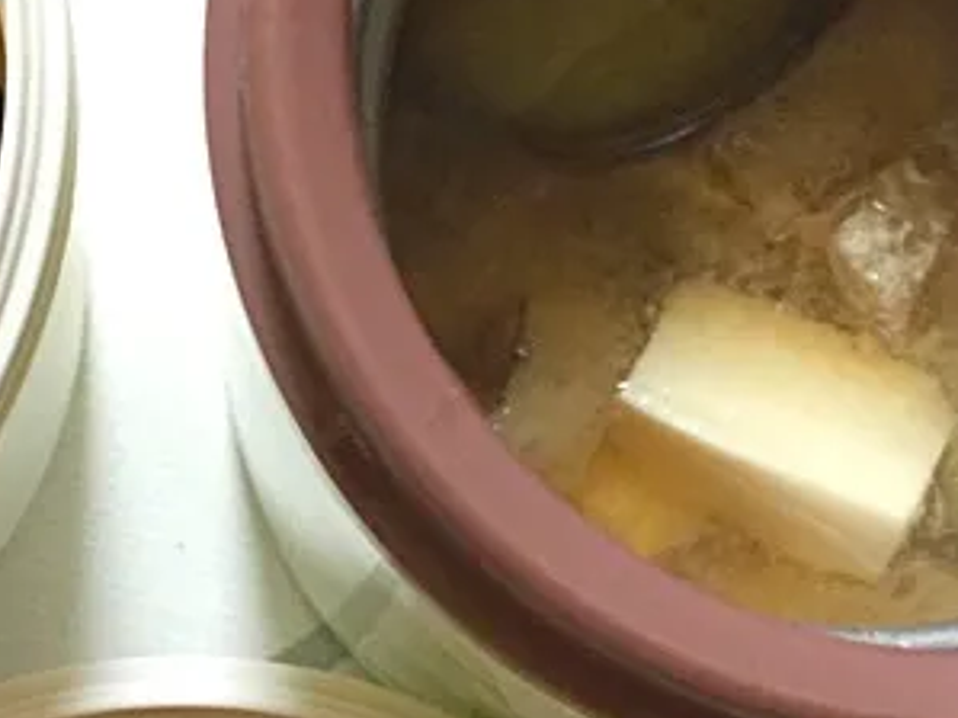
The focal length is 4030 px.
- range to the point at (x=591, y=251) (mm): 311
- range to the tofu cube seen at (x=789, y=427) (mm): 305
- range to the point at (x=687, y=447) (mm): 304
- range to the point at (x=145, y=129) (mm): 355
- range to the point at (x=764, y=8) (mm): 311
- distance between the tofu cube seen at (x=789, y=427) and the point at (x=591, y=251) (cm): 2
